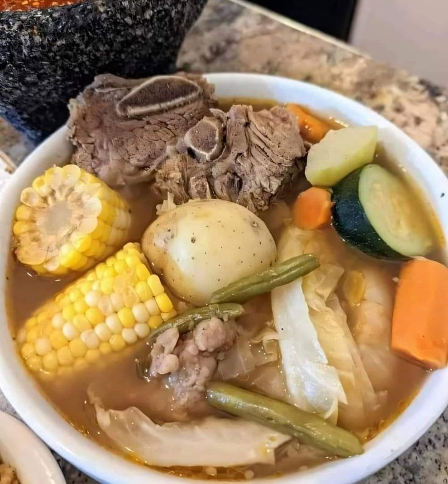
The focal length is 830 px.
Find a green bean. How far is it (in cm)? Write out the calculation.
Pixel: (283, 418)
Opposite edges: (207, 387), (363, 451)
Apparent span = √((363 - 207)² + (451 - 387)²) = 169 px
Real span ≈ 7.5 cm
Distance = focal length · real span / apparent span = 830 · 7.5 / 169 = 36.8 cm
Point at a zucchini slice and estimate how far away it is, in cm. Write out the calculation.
Pixel: (380, 215)
Opposite edges: (339, 182), (427, 253)
Apparent span = √((427 - 339)² + (253 - 182)²) = 113 px
Real span ≈ 5.8 cm
Distance = focal length · real span / apparent span = 830 · 5.8 / 113 = 42.6 cm
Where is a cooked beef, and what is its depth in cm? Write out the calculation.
Pixel: (236, 157)
Opposite edges: (156, 179), (302, 140)
Apparent span = √((302 - 156)² + (179 - 140)²) = 151 px
Real span ≈ 7.9 cm
Distance = focal length · real span / apparent span = 830 · 7.9 / 151 = 43.4 cm
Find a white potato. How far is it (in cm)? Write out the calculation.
Pixel: (207, 247)
Opposite edges: (145, 253), (273, 240)
Apparent span = √((273 - 145)² + (253 - 240)²) = 129 px
Real span ≈ 6.2 cm
Distance = focal length · real span / apparent span = 830 · 6.2 / 129 = 39.9 cm
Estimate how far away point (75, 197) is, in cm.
42.1
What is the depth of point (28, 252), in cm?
41.6
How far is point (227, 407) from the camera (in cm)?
37.8
